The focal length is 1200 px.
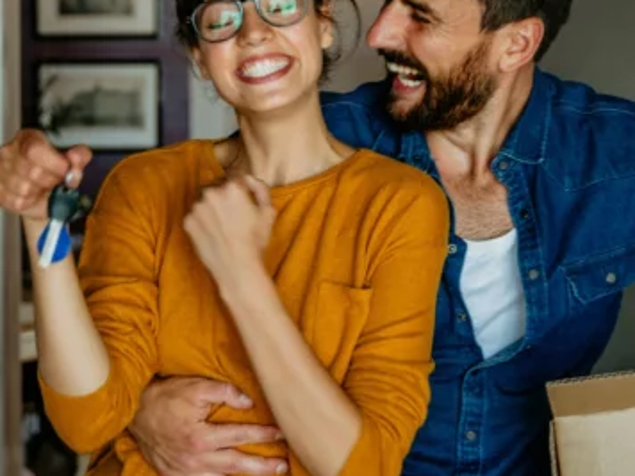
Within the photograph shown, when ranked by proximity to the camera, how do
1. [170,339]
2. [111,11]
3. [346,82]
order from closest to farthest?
1. [170,339]
2. [346,82]
3. [111,11]

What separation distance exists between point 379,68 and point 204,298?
6.44ft

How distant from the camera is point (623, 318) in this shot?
9.36ft

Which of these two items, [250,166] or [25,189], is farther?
[250,166]

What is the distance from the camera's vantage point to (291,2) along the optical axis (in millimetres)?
1418

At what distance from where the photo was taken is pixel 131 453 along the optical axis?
4.51 ft

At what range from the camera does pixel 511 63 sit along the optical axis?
1.84 m

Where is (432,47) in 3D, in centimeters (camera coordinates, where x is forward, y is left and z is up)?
(182, -18, 29)

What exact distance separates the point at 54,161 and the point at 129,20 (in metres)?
4.05

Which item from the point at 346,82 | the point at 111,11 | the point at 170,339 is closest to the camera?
the point at 170,339

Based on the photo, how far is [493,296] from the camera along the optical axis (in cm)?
167

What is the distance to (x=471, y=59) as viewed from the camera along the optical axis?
5.92 feet

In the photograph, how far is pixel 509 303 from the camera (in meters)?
1.67

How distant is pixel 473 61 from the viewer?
1803 millimetres

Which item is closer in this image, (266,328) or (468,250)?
(266,328)

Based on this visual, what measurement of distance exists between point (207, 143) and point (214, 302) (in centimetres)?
26

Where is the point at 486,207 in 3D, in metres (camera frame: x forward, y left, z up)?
(1.73, -0.25, 0.04)

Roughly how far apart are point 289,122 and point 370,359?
1.07 ft

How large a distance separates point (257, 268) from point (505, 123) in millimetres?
728

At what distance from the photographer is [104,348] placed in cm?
127

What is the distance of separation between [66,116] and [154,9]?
22.9 inches

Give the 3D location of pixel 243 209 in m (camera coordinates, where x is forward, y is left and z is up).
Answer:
(1.23, 0.08, 0.03)

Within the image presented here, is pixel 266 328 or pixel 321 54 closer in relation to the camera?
pixel 266 328
